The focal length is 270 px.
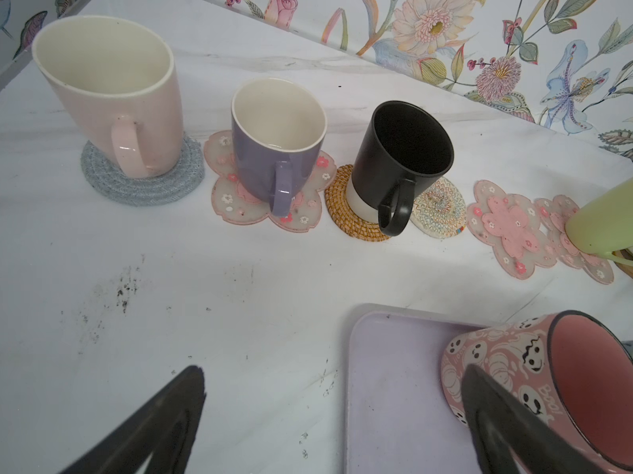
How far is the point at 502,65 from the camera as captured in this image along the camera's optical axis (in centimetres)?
50.7

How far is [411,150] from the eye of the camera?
0.952 ft

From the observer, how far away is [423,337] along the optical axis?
27.5 centimetres

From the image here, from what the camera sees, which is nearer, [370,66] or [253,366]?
[253,366]

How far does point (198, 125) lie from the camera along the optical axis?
325 mm

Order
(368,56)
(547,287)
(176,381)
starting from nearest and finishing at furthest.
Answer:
(176,381), (547,287), (368,56)

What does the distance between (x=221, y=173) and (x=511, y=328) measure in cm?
31.1

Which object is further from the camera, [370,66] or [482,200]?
[370,66]

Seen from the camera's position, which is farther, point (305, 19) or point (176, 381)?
point (305, 19)

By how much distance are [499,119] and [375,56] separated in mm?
278

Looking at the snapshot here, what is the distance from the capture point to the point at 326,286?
0.914 feet

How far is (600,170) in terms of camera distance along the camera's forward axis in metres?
0.537

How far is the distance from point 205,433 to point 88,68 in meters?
0.280

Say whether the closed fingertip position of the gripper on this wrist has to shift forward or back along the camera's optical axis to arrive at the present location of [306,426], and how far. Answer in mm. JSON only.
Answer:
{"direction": "forward", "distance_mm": 128}

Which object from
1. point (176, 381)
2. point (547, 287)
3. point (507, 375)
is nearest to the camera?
point (176, 381)

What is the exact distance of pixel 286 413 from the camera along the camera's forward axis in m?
0.224

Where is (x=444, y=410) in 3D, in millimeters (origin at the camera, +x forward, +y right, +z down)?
(251, 123, 155)

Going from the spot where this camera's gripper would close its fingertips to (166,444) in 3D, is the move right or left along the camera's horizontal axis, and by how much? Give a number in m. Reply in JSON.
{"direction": "left", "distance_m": 0.049}

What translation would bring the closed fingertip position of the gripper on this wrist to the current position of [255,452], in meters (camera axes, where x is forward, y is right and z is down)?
(0.114, -0.051, 0.104)

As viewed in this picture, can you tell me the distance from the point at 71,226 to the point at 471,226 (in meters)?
0.450

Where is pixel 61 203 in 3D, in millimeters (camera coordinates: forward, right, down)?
(252, -226, -29)

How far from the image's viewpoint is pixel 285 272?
0.274 meters

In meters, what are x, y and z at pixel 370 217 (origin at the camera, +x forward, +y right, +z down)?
(0.310, 0.064, -0.022)

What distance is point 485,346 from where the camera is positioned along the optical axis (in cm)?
21.9

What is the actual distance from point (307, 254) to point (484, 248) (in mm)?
251

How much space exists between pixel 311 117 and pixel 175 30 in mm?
281

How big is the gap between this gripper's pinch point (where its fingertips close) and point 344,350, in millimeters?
171
